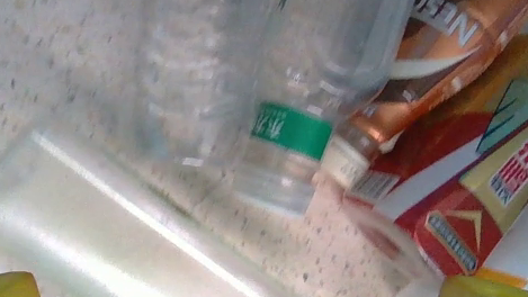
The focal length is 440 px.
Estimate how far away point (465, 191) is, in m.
0.205
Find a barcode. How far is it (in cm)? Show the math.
Location: (374, 186)
Edges: (362, 199), (387, 173)
Apparent size = sqrt((387 - 362)^2 + (199 - 173)^2) = 36 px
True size: about 1.8 cm
Depth = focal length * true size / apparent size = 440 * 1.8 / 36 = 22.0 cm
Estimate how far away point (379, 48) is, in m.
0.215
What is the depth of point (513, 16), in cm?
21.5
